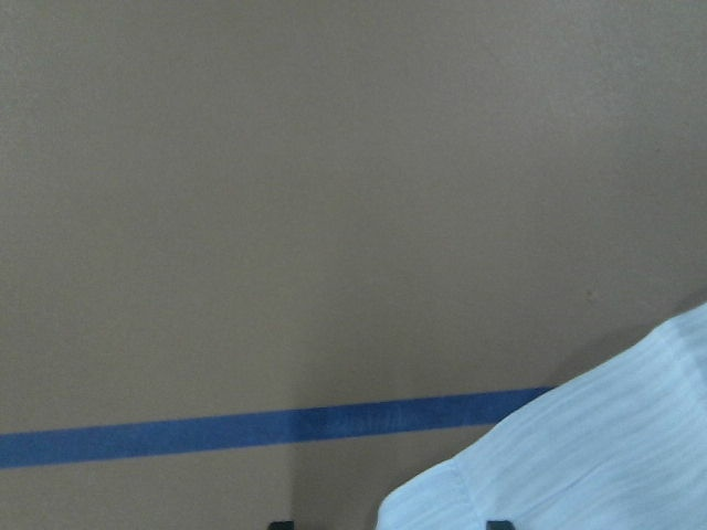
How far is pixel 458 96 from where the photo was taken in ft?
0.59

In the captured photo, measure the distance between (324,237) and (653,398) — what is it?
0.387 feet

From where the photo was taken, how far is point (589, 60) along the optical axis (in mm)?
185

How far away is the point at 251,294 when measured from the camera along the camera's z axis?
16.5cm

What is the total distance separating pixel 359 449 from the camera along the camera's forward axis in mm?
161

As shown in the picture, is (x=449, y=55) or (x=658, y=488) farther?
(x=449, y=55)

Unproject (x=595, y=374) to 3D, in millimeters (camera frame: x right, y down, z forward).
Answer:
(78, 34, 165)

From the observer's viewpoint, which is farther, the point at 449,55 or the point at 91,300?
the point at 449,55

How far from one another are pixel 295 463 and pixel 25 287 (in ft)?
0.33

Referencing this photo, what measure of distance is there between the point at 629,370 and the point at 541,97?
0.10 m

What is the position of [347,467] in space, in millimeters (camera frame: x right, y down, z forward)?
(-2, 62, 160)

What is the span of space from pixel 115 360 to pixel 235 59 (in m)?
0.11

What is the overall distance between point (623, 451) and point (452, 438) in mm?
54

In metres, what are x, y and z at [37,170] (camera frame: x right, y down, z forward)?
(-0.103, -0.032, 0.166)

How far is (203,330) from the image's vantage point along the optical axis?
16.3 centimetres

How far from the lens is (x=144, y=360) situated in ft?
0.53

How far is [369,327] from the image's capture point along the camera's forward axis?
0.17 m

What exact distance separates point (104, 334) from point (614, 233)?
171mm

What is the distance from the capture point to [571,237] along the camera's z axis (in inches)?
6.89

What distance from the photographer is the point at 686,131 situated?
184 mm
